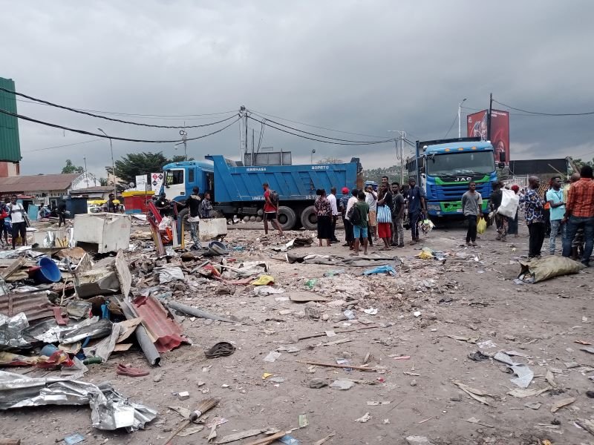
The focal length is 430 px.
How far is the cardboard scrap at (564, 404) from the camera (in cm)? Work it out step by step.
Opposite edges: (550, 411), (575, 398)
Physical size ~ 20.1 cm
Size in the image = sqrt((575 - 550)**2 + (411 - 398)**2) = 28 px
Depth = focal length * physical size / size in the image = 430 * 20.1 / 28 = 308.7 cm
